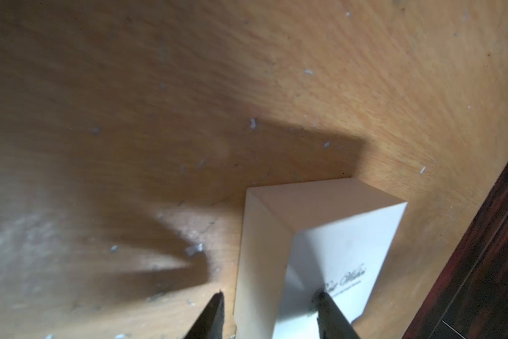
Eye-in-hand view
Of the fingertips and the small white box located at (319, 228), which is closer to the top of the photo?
The small white box located at (319, 228)
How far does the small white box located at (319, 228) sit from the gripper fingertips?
Approximately 4.5 cm
